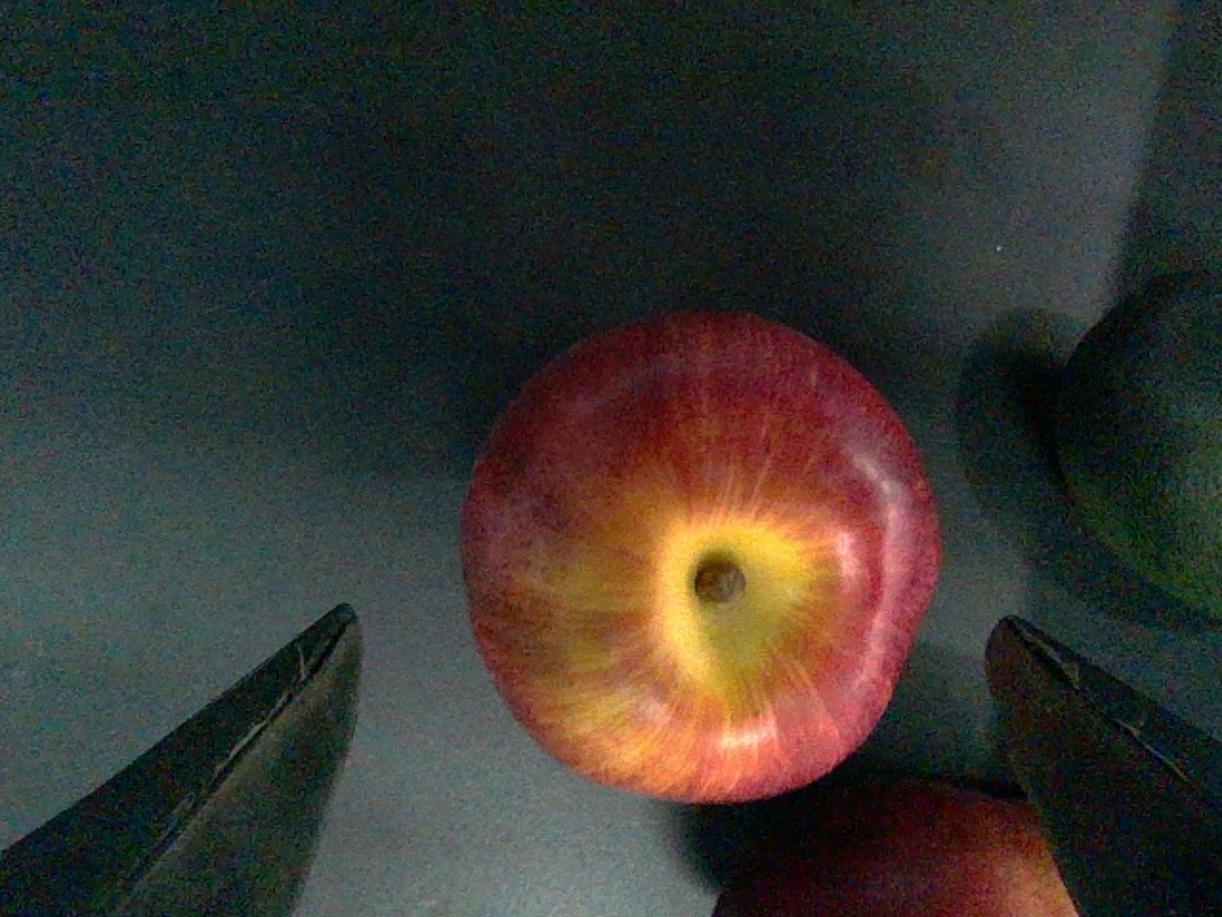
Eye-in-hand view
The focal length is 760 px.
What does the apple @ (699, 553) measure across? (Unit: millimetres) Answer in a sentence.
The physical width of the apple @ (699, 553) comes out to 68mm.
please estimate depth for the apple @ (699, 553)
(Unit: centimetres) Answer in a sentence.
The camera sees the apple @ (699, 553) at a depth of 10.0cm.
